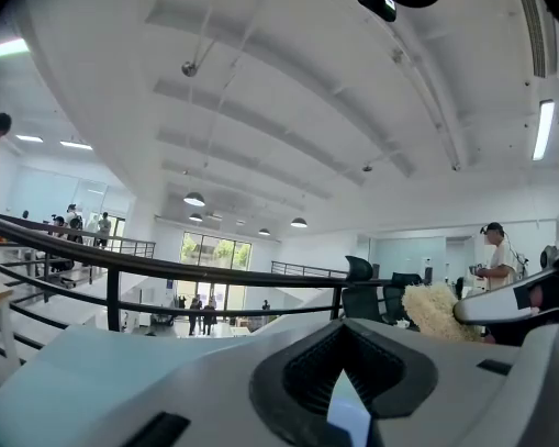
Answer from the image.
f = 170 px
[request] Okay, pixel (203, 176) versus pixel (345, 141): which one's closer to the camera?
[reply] Pixel (345, 141)
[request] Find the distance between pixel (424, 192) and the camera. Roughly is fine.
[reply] Approximately 10 ft
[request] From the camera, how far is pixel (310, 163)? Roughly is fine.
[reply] Approximately 14 ft
